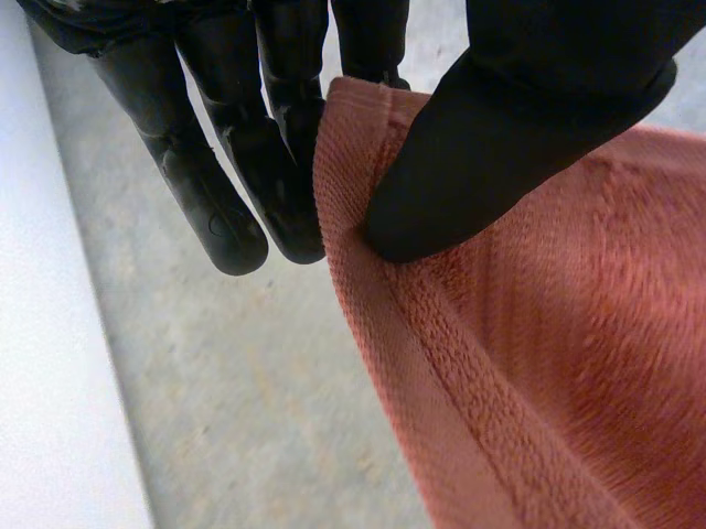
<question>What's the depth to the spot at (128, 342)?</question>
<answer>70.8 cm</answer>
<question>Find the depth of the spot at (120, 216).</question>
<answer>76.5 cm</answer>
<question>The spot at (140, 183) is how far from the camera?</question>
<answer>77.9 cm</answer>
<question>Determine whether the spot at (159, 249) is positioned farther from the camera than the spot at (328, 504).</question>
<answer>yes</answer>
<question>Give the depth of the spot at (690, 97) relative to the camera.</question>
<answer>72.9 cm</answer>
